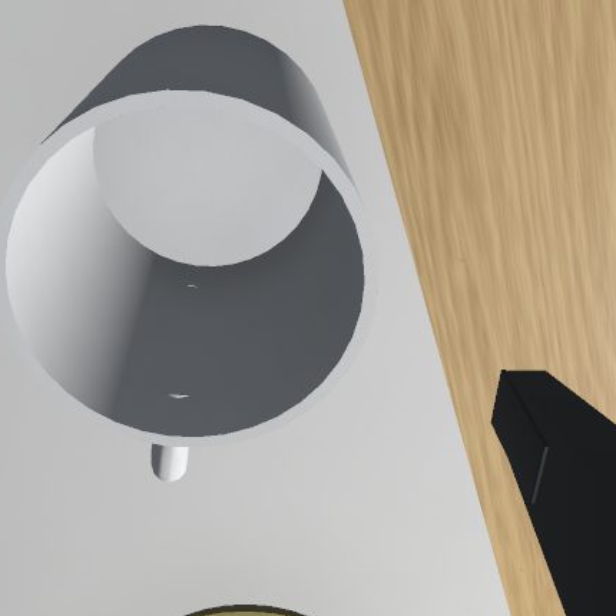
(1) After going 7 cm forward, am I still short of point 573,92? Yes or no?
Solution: yes
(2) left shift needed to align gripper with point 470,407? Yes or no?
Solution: no
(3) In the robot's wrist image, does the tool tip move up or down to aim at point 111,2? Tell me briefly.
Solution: Camera frame says up.
